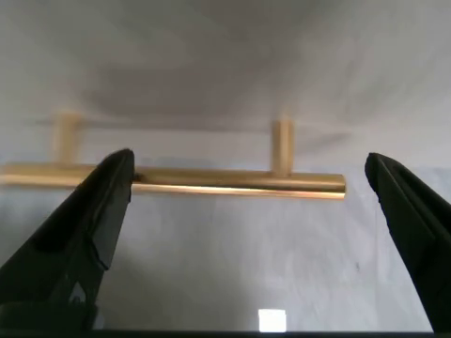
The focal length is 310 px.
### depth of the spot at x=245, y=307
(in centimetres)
About 55.8cm

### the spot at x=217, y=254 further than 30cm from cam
Yes

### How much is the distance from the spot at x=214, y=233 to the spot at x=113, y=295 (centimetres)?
About 21.7cm

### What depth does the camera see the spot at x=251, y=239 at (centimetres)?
About 57.8cm

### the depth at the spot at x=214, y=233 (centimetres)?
About 58.1cm

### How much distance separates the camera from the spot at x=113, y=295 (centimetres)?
About 56.6cm

